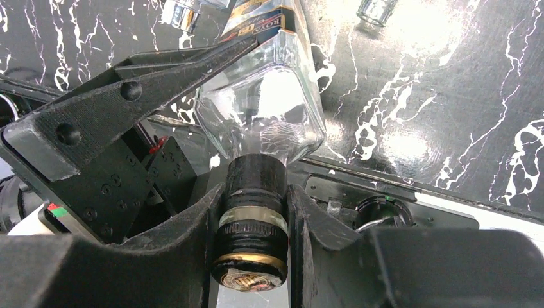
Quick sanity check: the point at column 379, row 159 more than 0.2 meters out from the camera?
Yes
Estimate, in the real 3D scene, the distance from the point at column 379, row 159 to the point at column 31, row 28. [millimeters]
524 millimeters
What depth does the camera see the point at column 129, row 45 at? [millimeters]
370 millimeters
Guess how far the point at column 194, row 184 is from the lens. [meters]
0.210 meters
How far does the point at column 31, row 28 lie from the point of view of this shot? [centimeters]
40.7 centimeters
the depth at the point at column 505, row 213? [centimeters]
30.4 centimeters
